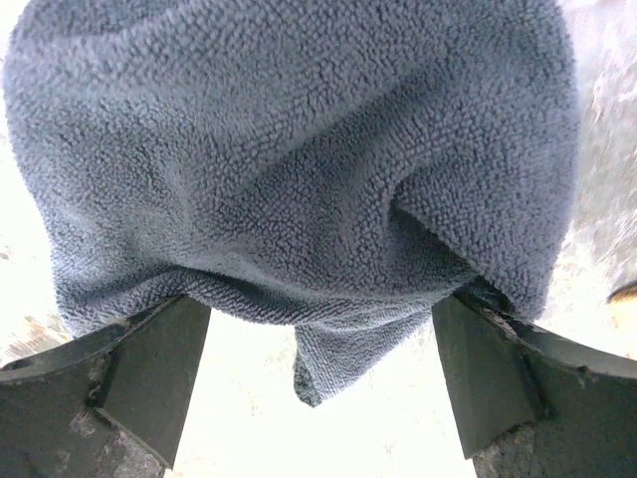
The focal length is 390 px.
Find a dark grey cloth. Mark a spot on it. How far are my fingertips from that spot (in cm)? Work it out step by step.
Where the fingertips would meet: pixel (318, 288), depth ≈ 14.9 cm
Dark grey cloth: pixel (300, 160), depth ≈ 9.7 cm
Ahead = object depth − fingertip depth = 9.7 − 14.9 = -5.2 cm
Right of the fingertips ≈ -0.4 cm
Down from the fingertips ≈ -3.9 cm
Distance = √(ahead² + right² + down²) = √((-5.2)² + (-0.4)² + (-3.9)²) = 6.5 cm
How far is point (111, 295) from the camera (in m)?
0.112
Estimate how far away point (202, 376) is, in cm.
18.7
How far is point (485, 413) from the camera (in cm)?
9.9
